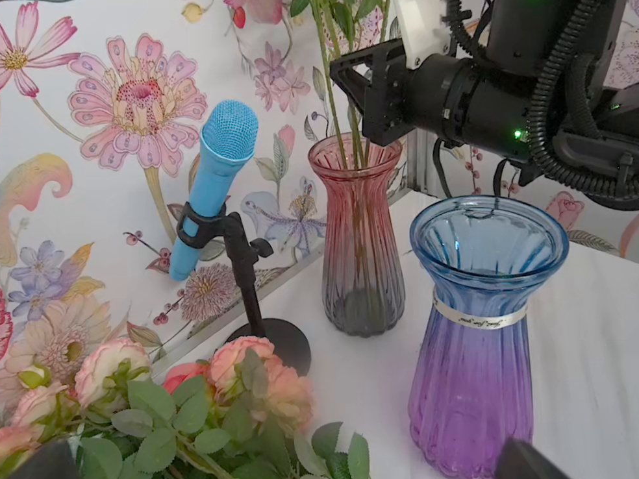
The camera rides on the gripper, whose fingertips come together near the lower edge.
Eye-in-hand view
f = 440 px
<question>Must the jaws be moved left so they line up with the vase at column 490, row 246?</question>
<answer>Nope</answer>
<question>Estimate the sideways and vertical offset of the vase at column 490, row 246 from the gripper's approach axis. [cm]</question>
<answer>Right 15.5 centimetres, then down 7.8 centimetres</answer>
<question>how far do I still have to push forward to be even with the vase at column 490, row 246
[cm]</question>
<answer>Approx. 22.7 centimetres</answer>
